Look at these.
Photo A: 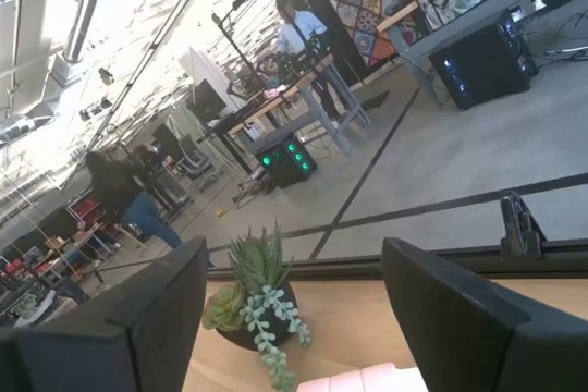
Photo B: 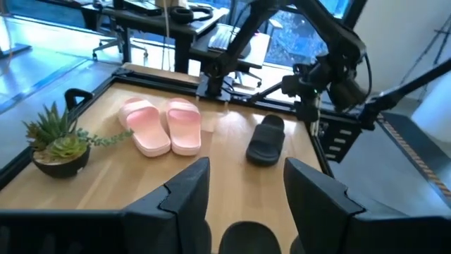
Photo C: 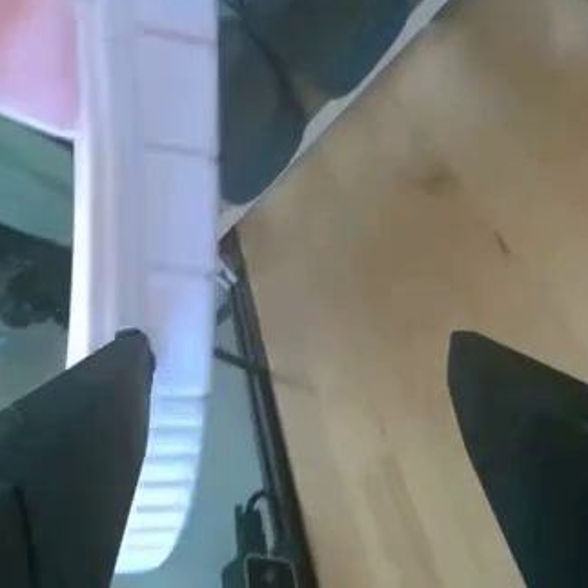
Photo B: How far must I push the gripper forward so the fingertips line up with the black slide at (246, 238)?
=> approximately 11.6 cm
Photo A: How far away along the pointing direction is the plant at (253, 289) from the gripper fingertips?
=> approximately 22.6 cm
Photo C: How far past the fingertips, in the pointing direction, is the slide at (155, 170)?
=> approximately 2.4 cm
